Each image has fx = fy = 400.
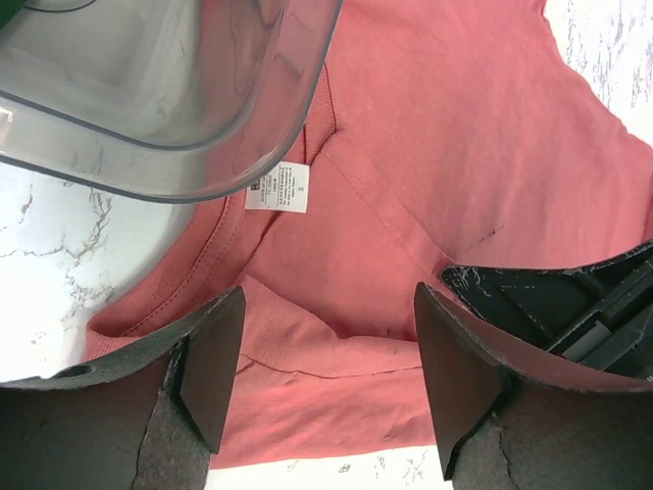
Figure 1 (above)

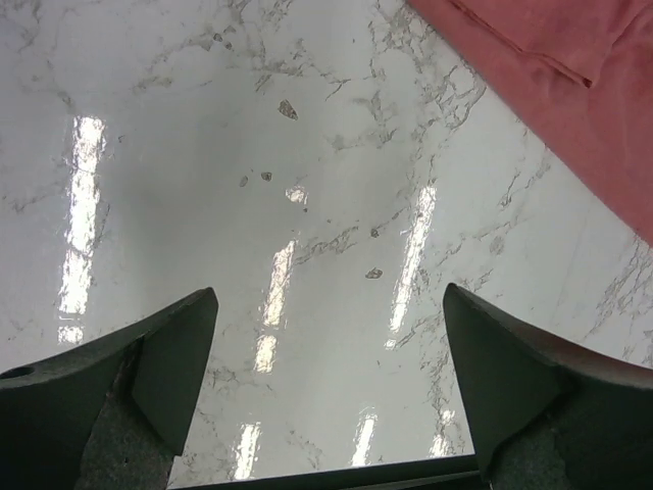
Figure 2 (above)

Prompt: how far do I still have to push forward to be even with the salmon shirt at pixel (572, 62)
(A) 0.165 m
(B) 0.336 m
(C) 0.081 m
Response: A

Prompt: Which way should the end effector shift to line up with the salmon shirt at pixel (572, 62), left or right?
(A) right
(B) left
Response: A

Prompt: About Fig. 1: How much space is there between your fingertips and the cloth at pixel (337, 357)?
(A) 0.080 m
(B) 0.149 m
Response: A

